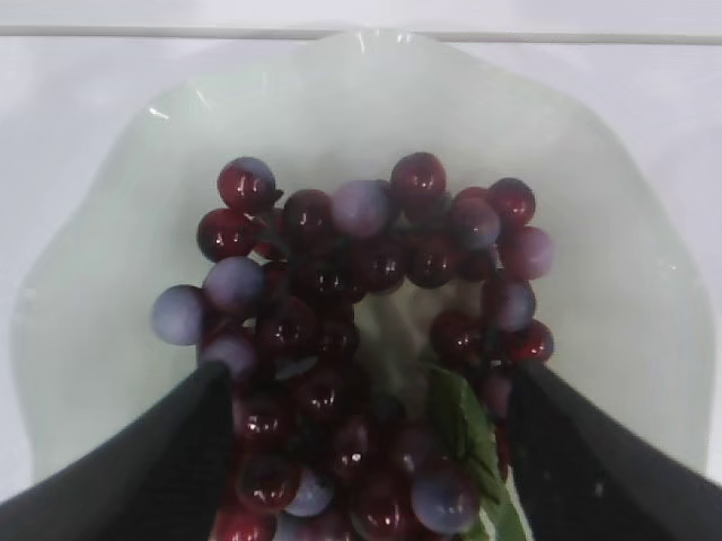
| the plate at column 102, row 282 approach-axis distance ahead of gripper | 92 millimetres |
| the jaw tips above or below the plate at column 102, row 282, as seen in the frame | Below |
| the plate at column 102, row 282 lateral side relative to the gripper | Left |
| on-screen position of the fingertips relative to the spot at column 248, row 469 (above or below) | Above |
